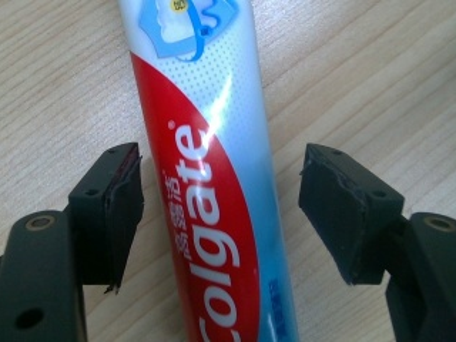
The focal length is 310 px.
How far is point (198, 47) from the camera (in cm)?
9.2
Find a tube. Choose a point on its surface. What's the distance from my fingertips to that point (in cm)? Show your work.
Where the fingertips would meet: at (229, 176), depth ≈ 11.2 cm
Tube: at (190, 36), depth ≈ 9.2 cm
Forward = object depth - fingertip depth = 9.2 - 11.2 = -2.0 cm
Right of the fingertips ≈ -1.3 cm
Down from the fingertips ≈ -4.2 cm
Total distance = √(forward² + right² + down²) = √((-2.0)² + (-1.3)² + (-4.2)²) = 4.8 cm
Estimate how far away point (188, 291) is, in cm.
8.9
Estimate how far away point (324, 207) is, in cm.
9.0
